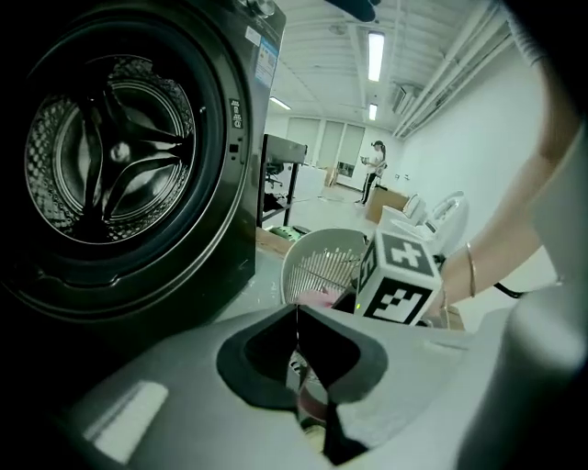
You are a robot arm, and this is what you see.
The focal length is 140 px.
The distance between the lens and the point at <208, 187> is 0.222 metres.
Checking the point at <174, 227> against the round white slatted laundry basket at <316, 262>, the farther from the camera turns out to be the round white slatted laundry basket at <316, 262>.
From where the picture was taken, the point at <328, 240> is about 0.349 metres away.
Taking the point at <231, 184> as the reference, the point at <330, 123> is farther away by 3.843 metres.
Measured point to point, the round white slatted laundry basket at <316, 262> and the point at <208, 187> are 0.308 metres apart.
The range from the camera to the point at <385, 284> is 0.101 metres.
